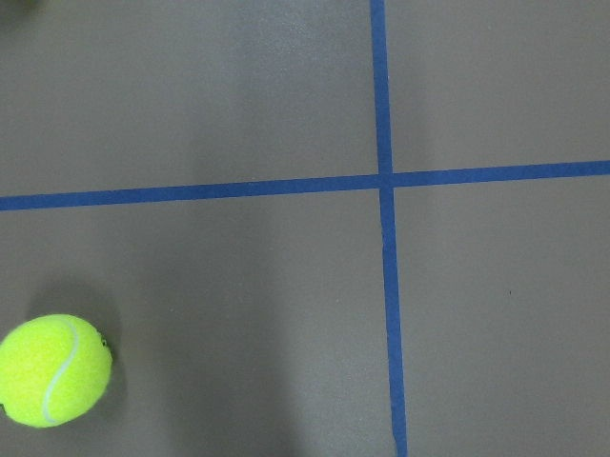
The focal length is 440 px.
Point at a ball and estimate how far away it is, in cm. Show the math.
Location: (55, 359)
Endpoints: (56, 314), (56, 425)
Apparent span = 425 − 314 = 111 px
Real span ≈ 6.6 cm
Depth = focal length × real span / apparent span = 440 × 6.6 / 111 = 26.2 cm
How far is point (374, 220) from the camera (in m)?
0.32
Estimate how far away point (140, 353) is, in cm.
31.8
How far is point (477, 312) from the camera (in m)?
0.32
